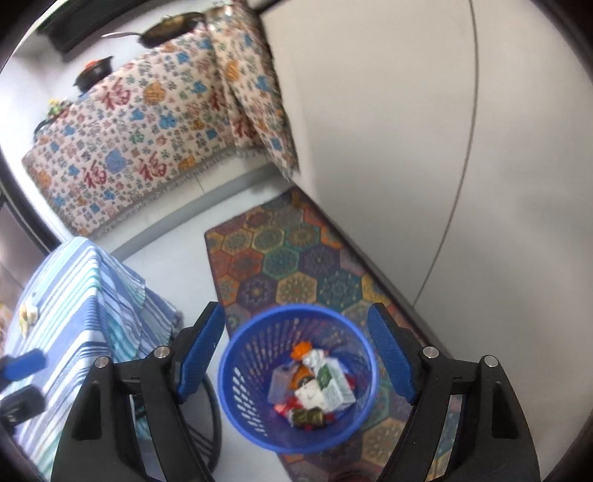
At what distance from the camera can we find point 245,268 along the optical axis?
2.591 feet

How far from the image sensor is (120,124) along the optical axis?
578 millimetres

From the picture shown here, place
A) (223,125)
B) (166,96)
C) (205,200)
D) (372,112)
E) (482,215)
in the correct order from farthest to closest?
(205,200), (223,125), (166,96), (372,112), (482,215)

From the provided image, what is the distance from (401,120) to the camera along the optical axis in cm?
25.6

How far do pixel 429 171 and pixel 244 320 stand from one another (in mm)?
617

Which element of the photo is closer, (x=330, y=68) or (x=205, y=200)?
(x=330, y=68)

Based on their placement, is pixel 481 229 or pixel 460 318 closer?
pixel 481 229

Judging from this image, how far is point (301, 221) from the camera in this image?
88.6cm

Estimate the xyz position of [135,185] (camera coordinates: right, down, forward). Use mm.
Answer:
(-670, -249, 767)

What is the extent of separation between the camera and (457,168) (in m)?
0.212

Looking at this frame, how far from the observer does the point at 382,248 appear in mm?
500

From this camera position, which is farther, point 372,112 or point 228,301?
point 228,301

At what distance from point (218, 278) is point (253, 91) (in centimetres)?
64.1

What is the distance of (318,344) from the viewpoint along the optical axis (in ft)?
1.616

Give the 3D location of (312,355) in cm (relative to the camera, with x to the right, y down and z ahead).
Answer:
(4.4, 25.9, 48.9)

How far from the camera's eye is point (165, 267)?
0.875 m

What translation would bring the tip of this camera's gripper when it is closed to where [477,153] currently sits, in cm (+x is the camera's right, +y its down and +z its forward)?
(19.9, -13.6, 4.4)

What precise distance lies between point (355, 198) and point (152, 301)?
60.4 cm

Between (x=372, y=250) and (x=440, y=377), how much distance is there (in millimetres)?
515

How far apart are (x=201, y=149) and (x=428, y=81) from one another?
2.864 ft

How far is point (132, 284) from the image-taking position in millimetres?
443

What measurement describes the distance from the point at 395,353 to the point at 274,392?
501 mm

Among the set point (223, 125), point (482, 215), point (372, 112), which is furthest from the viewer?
point (223, 125)

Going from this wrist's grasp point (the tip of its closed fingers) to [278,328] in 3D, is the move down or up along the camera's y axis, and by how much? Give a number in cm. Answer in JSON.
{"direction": "down", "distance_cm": 12.4}

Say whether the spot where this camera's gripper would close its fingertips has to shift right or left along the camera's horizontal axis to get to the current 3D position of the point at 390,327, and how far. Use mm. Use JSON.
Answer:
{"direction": "right", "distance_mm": 43}

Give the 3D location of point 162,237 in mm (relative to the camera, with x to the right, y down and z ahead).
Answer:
(-666, -37, 1018)

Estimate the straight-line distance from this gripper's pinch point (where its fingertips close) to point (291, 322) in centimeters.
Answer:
30.6
